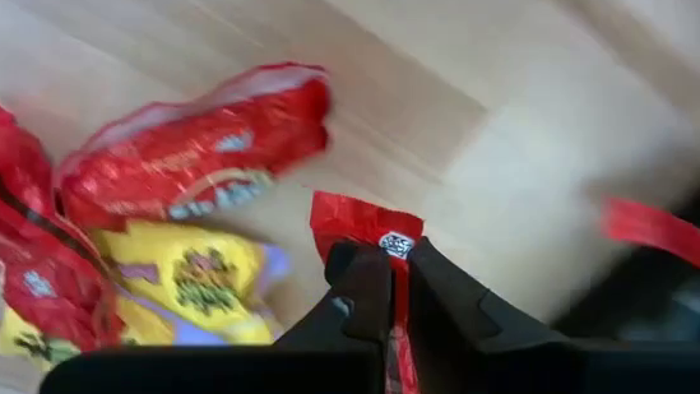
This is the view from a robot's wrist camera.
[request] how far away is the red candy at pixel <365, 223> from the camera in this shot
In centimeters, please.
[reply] 10.7 centimeters.
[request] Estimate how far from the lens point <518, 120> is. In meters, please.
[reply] 0.132 meters.
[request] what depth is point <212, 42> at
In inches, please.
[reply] 4.8 inches.
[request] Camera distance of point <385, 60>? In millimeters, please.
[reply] 123 millimeters.
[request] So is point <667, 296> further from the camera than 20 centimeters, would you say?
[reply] No.
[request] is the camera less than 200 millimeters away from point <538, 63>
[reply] Yes.
